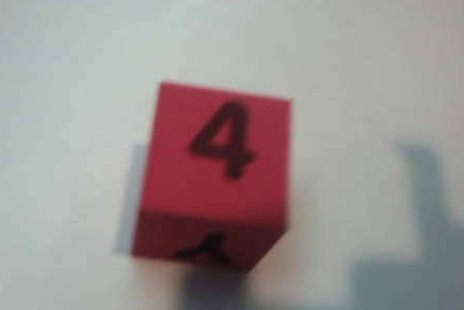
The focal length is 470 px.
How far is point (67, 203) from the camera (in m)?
0.202
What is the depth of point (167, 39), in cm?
25.0
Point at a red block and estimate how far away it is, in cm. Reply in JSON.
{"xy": [215, 191], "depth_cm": 15.7}
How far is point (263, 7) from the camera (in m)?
0.268
